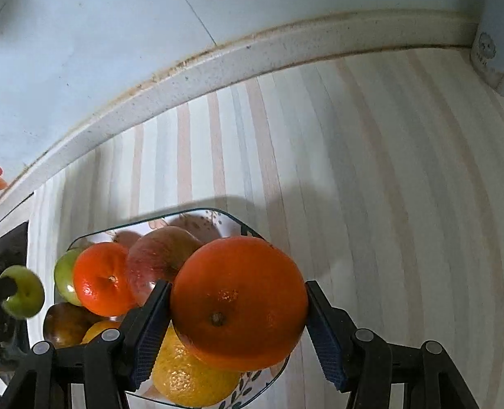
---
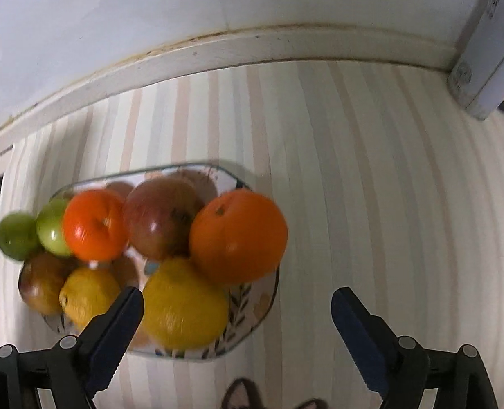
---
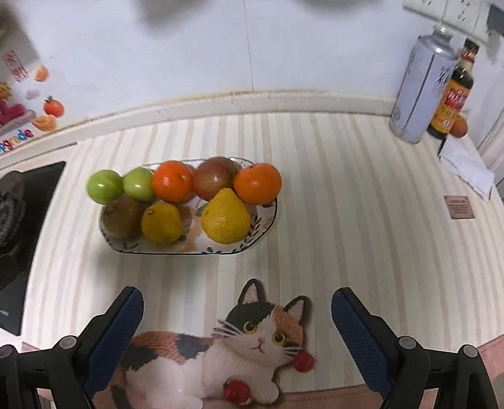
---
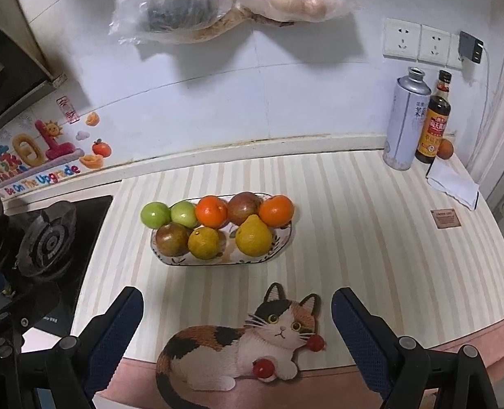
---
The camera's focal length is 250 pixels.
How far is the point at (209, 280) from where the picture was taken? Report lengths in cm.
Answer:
43.4 cm.
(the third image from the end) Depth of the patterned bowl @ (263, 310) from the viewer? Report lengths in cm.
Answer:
16.7 cm.
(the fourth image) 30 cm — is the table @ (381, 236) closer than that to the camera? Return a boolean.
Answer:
False
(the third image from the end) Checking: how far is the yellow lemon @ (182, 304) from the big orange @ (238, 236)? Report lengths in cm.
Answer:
5.3 cm.
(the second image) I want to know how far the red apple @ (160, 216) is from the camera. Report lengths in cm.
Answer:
15.4 cm.
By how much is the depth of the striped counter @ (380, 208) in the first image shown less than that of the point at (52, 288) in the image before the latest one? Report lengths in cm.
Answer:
14.5 cm.
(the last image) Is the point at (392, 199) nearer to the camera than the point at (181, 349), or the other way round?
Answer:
The point at (181, 349).
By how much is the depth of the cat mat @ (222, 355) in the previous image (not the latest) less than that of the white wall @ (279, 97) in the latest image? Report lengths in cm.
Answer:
23.8 cm.
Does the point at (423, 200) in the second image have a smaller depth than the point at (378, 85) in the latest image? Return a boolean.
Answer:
True
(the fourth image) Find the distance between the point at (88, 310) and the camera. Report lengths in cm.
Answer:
41.3 cm.
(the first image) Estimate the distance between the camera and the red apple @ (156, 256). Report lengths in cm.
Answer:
14.1 cm.
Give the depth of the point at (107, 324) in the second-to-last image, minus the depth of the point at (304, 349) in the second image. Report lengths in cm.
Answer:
-10.6 cm.
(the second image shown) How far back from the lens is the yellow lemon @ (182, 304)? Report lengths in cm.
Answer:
13.7 cm.
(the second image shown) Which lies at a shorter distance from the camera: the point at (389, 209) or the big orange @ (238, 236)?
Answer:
The big orange @ (238, 236).
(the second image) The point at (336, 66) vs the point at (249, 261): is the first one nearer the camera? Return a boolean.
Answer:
False
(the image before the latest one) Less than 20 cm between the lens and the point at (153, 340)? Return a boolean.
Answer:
False
